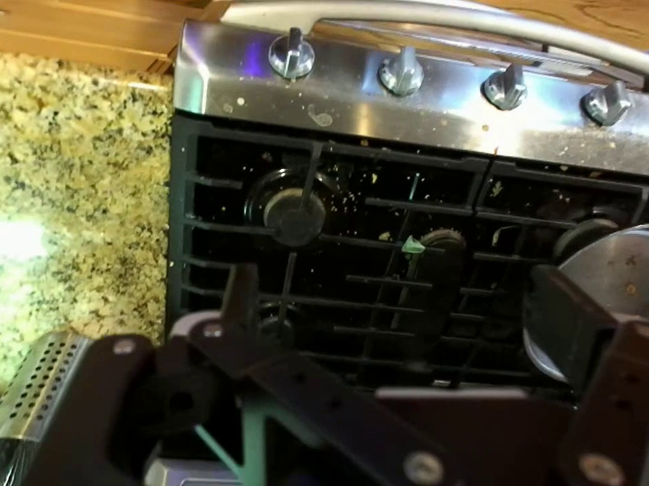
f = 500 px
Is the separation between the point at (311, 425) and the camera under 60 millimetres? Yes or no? No.
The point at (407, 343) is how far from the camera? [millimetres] 765 millimetres.
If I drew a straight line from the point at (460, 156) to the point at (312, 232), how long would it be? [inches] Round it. 8 inches.
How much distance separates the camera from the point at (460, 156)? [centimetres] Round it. 62 centimetres.
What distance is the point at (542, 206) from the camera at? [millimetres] 679 millimetres.
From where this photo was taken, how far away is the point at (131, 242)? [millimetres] 649 millimetres.
